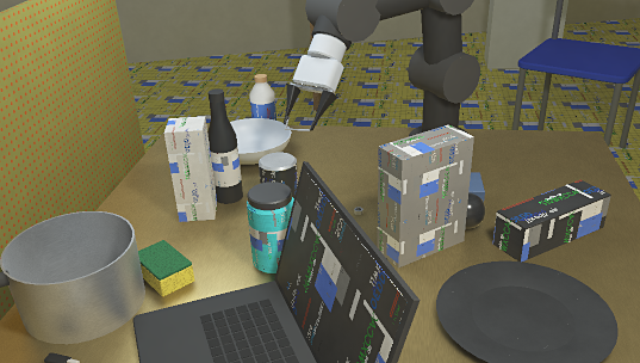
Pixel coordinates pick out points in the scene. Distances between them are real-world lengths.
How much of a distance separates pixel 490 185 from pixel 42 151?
91.9 centimetres

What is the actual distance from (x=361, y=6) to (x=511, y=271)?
56.4 centimetres

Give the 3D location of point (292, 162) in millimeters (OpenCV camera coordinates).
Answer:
(-52, -35, 1174)

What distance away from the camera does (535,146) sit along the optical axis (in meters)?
1.447

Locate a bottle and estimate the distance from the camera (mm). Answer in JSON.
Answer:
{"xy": [262, 99], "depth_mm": 1495}

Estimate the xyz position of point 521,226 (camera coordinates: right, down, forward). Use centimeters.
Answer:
(33.2, 7.4, 103.2)

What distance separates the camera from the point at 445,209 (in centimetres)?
105.6

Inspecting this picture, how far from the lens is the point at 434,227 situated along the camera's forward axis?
1061mm

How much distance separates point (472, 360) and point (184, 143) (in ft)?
2.037

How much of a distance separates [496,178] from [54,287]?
89.1 centimetres

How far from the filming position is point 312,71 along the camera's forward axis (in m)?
1.213

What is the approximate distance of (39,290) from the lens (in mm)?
863

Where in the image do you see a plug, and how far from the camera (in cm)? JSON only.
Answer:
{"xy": [61, 361], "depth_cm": 86.8}

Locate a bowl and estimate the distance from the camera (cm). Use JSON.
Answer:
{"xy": [259, 139], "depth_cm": 150.9}

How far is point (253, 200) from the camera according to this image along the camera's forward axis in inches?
39.12

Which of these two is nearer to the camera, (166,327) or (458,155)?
(166,327)

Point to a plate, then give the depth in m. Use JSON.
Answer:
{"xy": [527, 318], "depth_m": 0.930}

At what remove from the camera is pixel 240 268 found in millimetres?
1070

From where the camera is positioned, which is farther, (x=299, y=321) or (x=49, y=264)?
(x=49, y=264)

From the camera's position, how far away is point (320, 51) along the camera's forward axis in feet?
3.936
